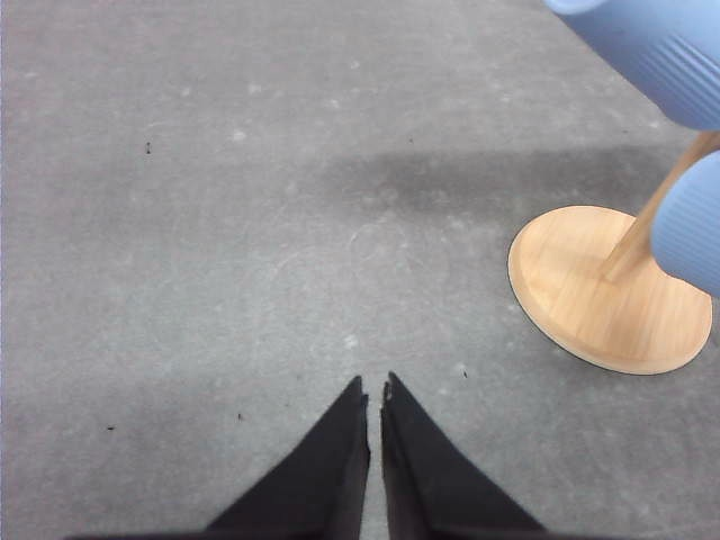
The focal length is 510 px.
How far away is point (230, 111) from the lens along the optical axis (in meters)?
0.495

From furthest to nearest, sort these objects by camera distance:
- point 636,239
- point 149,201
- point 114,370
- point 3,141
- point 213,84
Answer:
point 213,84, point 3,141, point 149,201, point 636,239, point 114,370

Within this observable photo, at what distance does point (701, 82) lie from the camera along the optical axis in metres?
0.212

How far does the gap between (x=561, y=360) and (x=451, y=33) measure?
0.447m

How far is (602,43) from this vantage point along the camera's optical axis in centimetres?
20.4

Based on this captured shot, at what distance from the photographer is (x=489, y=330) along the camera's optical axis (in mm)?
372

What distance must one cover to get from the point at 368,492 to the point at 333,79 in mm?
418

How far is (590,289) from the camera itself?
1.267 feet

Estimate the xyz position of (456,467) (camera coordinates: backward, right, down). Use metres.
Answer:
(-0.086, 0.014, 0.033)

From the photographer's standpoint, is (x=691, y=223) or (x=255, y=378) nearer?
(x=691, y=223)

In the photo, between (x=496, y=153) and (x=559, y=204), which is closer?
(x=559, y=204)

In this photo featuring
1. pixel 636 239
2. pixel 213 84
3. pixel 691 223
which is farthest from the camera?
pixel 213 84

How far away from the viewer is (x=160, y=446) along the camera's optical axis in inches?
11.76

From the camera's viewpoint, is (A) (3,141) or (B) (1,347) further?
(A) (3,141)

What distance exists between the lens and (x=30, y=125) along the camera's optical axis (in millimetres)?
456

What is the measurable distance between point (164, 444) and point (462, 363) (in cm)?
19.4

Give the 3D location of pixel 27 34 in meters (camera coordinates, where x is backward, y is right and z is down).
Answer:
(-0.544, -0.370, -0.251)

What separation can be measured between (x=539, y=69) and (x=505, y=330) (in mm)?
371

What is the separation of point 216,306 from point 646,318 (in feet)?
1.014

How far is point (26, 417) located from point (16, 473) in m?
0.032

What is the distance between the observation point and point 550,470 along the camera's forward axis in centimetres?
31.3

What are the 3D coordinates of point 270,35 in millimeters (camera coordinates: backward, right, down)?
(-587, -119, -267)

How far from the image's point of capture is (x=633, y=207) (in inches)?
18.42
